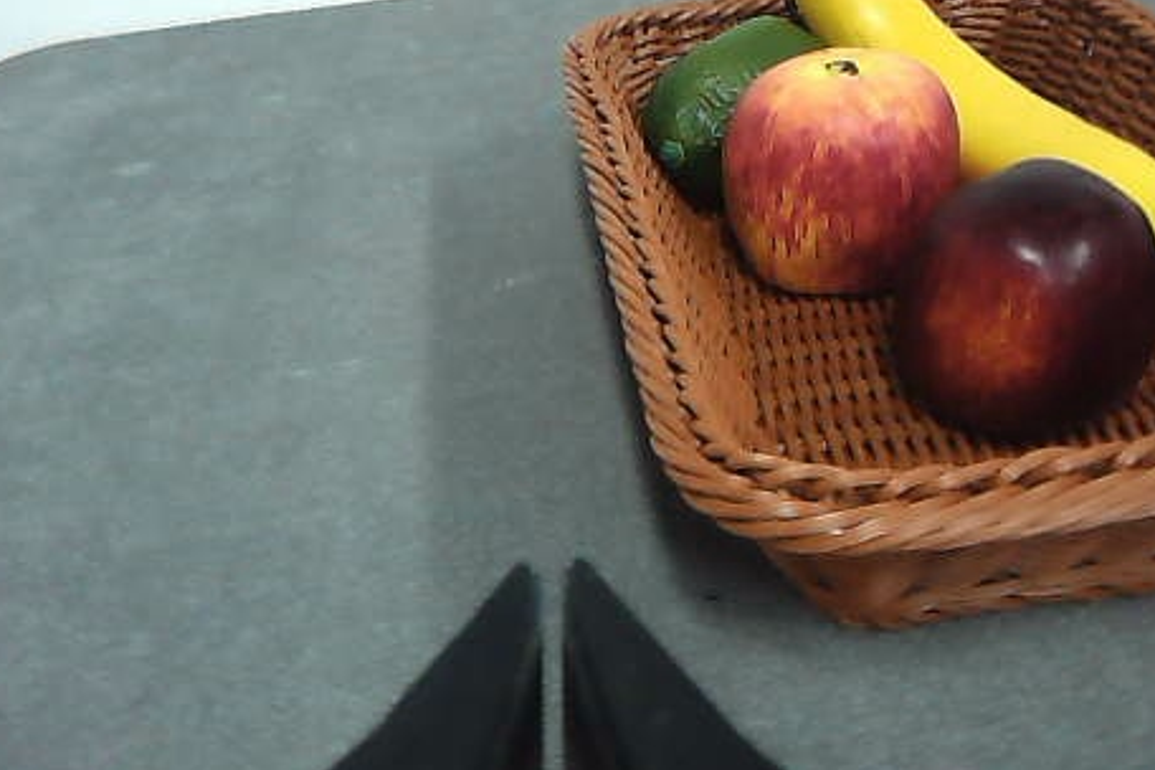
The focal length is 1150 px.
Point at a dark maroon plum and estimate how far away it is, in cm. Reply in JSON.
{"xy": [1027, 297], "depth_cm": 26.2}
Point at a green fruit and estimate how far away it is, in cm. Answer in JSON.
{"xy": [713, 94], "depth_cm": 38.4}
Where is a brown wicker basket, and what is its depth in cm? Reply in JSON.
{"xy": [940, 497], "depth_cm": 20.8}
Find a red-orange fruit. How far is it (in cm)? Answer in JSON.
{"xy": [839, 165], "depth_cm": 31.9}
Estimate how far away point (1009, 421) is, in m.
0.28
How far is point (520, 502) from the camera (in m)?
0.31
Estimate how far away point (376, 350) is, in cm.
37.7
